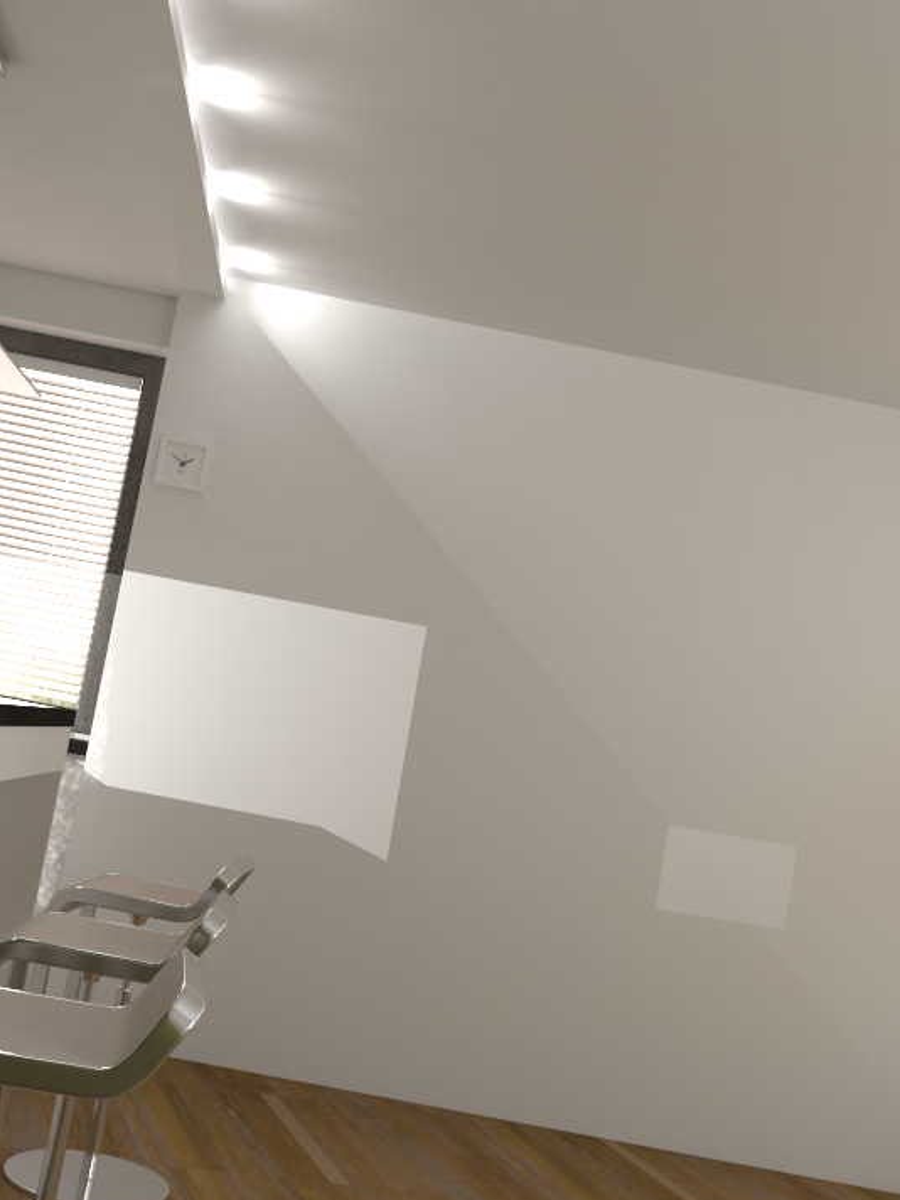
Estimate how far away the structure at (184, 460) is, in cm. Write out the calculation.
Edges: (156, 460), (205, 469)
Real size ≈ 17.6 cm
Size in the image = √((205 − 156)² + (469 − 460)²) = 50 px
Focal length ≈ 1490 px
Depth = focal length × real size / size in the image = 1490 × 17.6 / 50 = 524.5 cm
